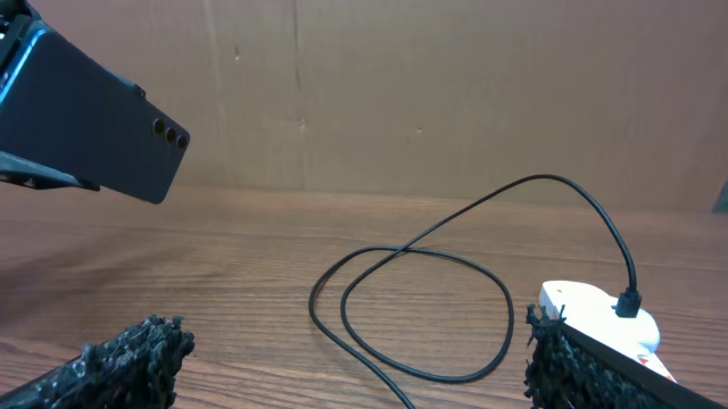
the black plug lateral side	right
